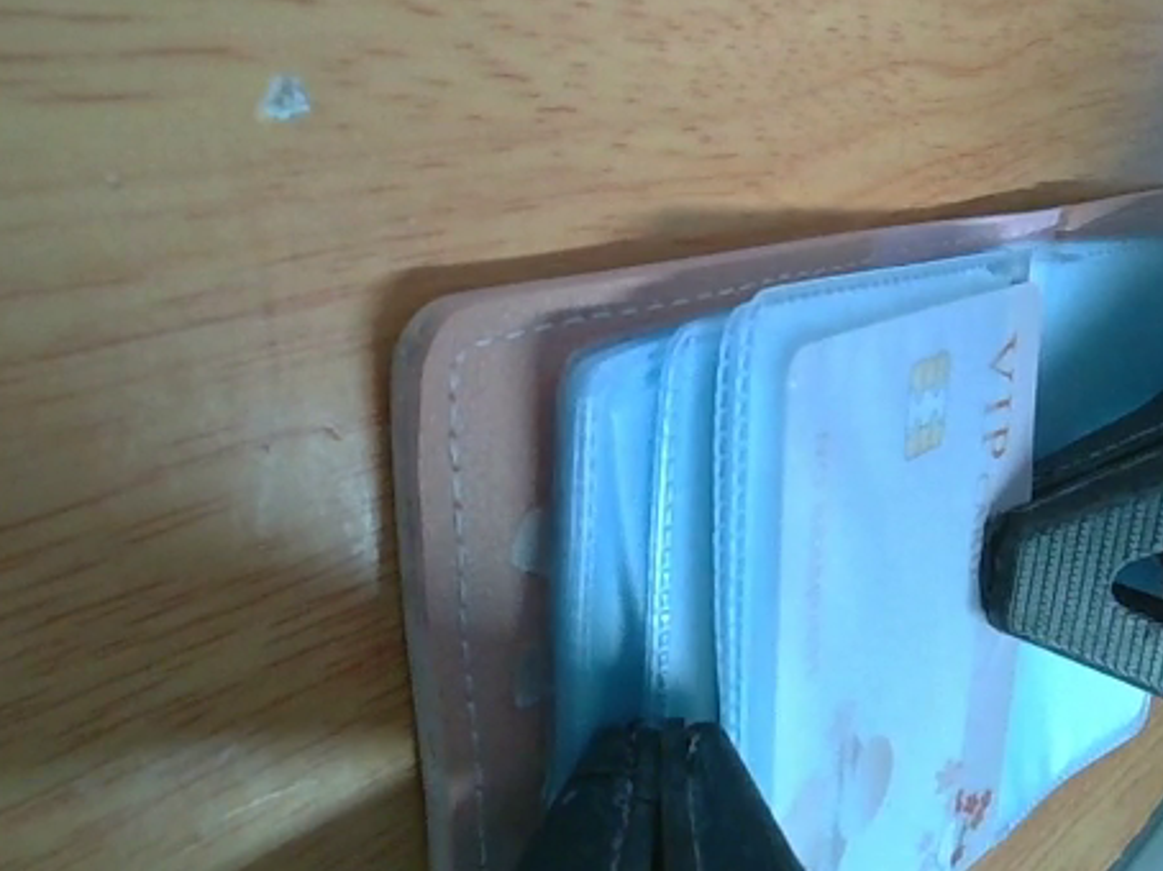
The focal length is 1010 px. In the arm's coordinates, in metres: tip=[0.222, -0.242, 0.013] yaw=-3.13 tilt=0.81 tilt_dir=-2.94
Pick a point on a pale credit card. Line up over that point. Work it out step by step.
Pale credit card: at (890, 559)
Spot straight below the gripper: (596, 739)
Offset right in the image ≈ 0.033 m
Offset up in the image ≈ 0.013 m
Image right, in the arm's axes = (cos(yaw), sin(yaw)) = (cos(-3.13), sin(-3.13)) = (-1.000, -0.012)
Image up, in the arm's axes = (-sin(yaw), cos(yaw)) = (0.012, -1.000)
Move = offset right · image right + offset up · image up = 0.033 · (-1.000, -0.012) + 0.013 · (0.012, -1.000) = (-0.033, -0.013) m
Goal = tip + move = (0.222, -0.242) + (-0.033, -0.013) = (0.189, -0.255) m
Length of the move = √((-0.033)² + (-0.013)²) = 0.035 m
Lined up before the move (within 0.02 m)? 0.035 ≥ 0.02, so no
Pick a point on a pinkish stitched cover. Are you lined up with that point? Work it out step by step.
Pinkish stitched cover: at (470, 585)
Spot straight below the gripper: (596, 739)
Offset right in the image ≈ -0.017 m
Offset up in the image ≈ 0.024 m
Image right, in the arm's axes = (cos(yaw), sin(yaw)) = (cos(-3.13), sin(-3.13)) = (-1.000, -0.012)
Image up, in the arm's axes = (-sin(yaw), cos(yaw)) = (0.012, -1.000)
Move = offset right · image right + offset up · image up = -0.017 · (-1.000, -0.012) + 0.024 · (0.012, -1.000) = (0.017, -0.024) m
Goal = tip + move = (0.222, -0.242) + (0.017, -0.024) = (0.239, -0.266) m
Length of the move = √(0.017² + (-0.024)²) = 0.029 m
Lined up (within 0.02 m)? 0.029 ≥ 0.02, so no
